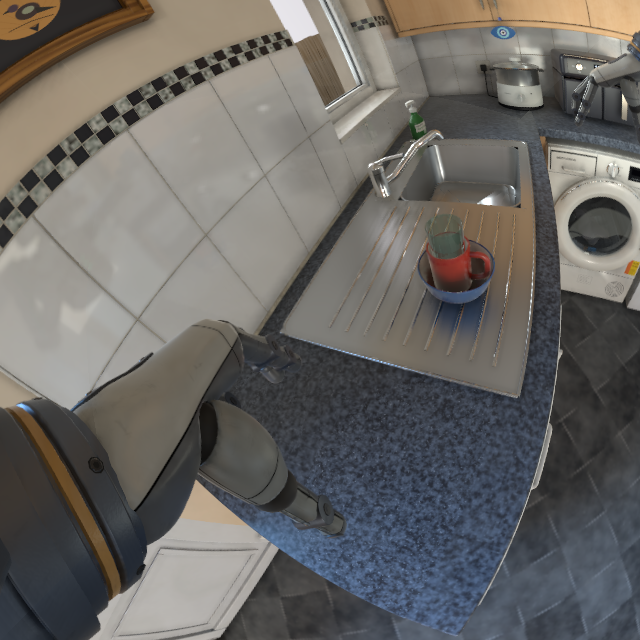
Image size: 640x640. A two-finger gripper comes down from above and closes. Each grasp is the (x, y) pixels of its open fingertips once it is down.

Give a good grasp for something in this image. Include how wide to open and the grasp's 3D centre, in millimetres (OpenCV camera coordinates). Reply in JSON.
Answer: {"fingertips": [[461, 244], [474, 270]], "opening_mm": 72, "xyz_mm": [258, -110, 466]}

